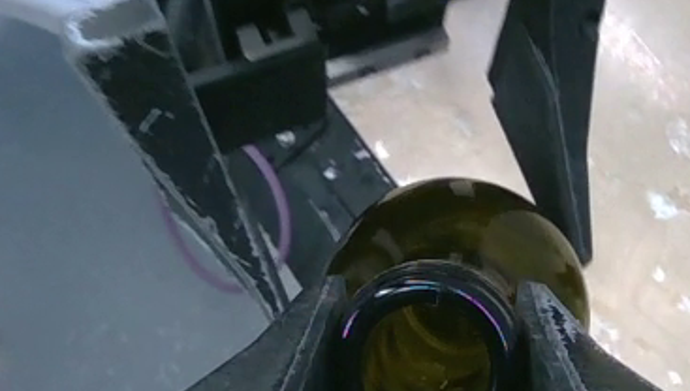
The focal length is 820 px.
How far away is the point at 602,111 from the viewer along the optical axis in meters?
0.58

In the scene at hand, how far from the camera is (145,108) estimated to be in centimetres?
20.0

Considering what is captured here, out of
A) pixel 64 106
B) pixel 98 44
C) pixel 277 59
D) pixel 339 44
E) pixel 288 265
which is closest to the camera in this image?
pixel 98 44

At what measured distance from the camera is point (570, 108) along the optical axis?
23.3cm

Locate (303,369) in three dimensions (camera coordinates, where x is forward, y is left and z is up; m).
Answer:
(0.101, 0.005, -0.021)

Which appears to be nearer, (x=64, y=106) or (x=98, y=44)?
(x=98, y=44)

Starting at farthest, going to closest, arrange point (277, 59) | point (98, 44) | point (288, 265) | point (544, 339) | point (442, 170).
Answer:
point (288, 265), point (442, 170), point (277, 59), point (98, 44), point (544, 339)

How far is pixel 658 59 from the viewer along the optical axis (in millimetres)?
565

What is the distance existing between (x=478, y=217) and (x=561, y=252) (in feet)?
0.08

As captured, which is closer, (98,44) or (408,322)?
(408,322)

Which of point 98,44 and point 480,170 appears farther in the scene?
point 480,170

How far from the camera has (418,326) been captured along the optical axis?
12.6 cm

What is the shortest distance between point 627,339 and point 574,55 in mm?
376

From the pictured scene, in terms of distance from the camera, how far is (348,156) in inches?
26.07

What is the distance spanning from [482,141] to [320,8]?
0.40 meters

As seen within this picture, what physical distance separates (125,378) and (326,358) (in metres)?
0.65

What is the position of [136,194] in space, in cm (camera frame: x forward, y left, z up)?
(74.7, 18.2, 0.1)

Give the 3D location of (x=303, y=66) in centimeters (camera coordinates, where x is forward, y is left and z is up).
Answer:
(23.7, 1.1, 3.7)

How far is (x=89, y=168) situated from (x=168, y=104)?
0.61m

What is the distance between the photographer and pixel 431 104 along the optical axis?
0.64m

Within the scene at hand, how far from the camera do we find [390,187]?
64.3 centimetres

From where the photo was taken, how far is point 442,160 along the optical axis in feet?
2.07

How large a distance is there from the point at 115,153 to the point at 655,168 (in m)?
0.47
